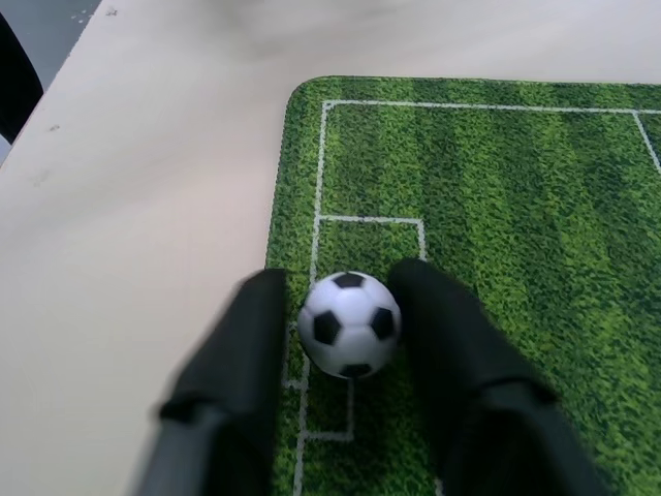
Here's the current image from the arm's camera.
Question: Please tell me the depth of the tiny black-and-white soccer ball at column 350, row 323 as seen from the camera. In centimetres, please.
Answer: I'd estimate 7.9 cm.

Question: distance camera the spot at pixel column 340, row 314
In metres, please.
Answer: Its depth is about 0.080 m.

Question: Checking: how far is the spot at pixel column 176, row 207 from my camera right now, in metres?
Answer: Close to 0.124 m.

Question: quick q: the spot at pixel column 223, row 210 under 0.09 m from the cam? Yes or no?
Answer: no

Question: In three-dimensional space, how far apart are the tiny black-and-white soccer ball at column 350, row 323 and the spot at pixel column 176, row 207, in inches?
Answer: Looks like 2.9 in.

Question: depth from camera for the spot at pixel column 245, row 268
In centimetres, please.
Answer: It's roughly 11.2 cm from the lens.

